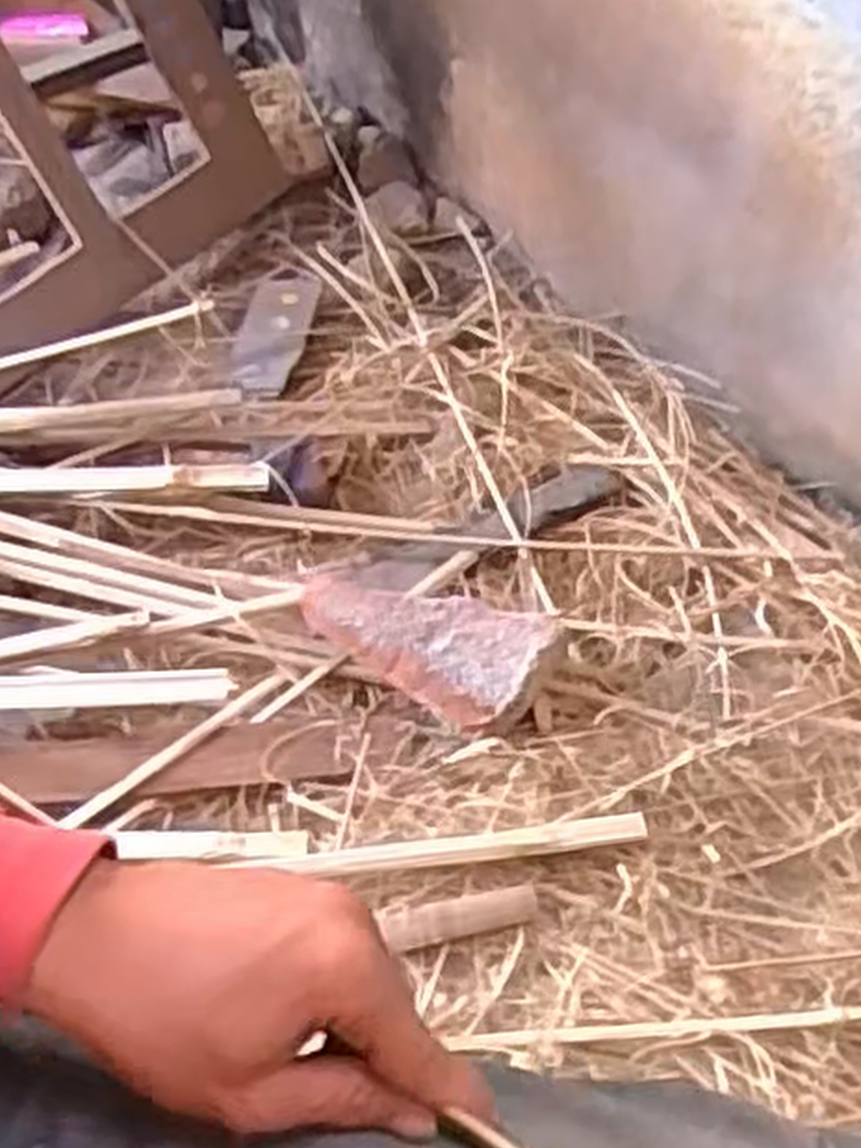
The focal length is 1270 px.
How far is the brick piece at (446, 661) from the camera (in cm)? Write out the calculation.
Edges: (298, 604), (553, 658)
True size ≈ 18.9 cm
Apparent size = √((553 − 298)² + (658 − 604)²) = 261 px
Depth = focal length × true size ÷ apparent size = 1270 × 18.9 ÷ 261 = 92.0 cm
